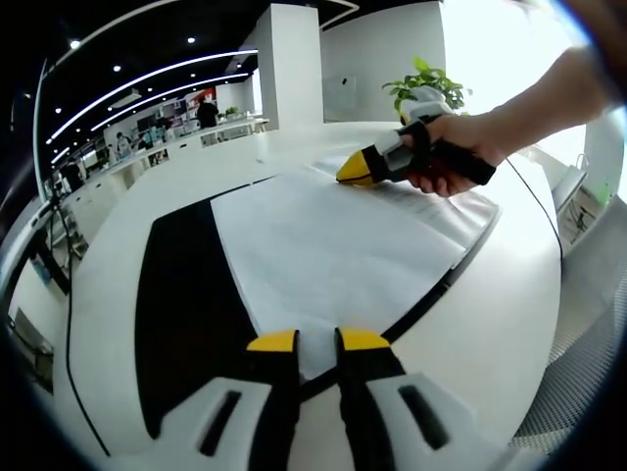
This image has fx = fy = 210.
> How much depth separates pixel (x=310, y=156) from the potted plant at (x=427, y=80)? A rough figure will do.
About 13 centimetres
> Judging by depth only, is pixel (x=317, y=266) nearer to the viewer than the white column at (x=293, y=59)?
Yes
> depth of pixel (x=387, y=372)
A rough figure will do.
About 7 centimetres
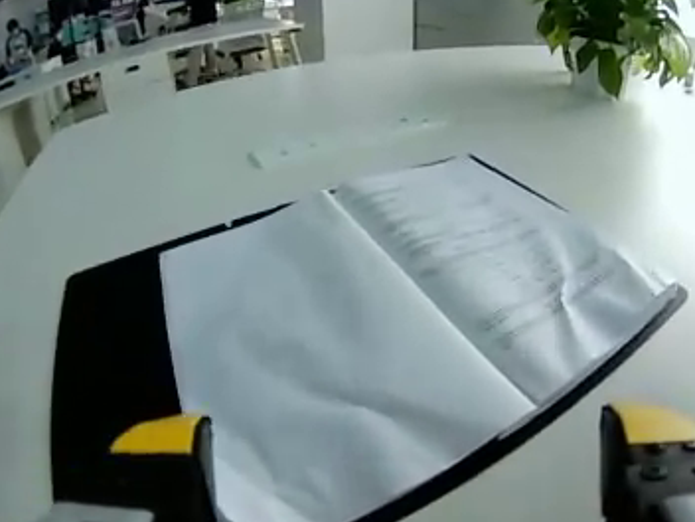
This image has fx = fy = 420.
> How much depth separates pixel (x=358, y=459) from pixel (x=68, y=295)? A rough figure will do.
About 13 centimetres
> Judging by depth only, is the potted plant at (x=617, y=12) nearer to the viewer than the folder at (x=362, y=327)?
No
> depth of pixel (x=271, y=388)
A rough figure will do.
About 25 centimetres
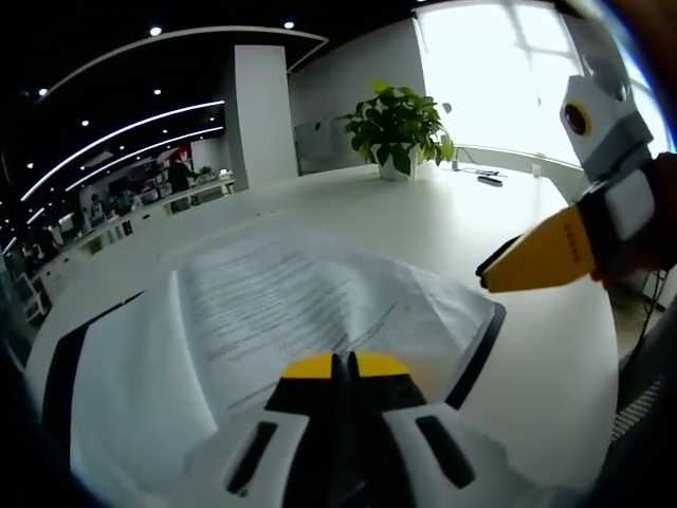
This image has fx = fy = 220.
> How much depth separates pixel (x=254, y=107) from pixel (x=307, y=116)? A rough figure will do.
About 105 centimetres
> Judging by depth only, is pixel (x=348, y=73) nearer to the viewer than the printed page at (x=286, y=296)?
No
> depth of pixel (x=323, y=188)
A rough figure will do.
About 67 centimetres
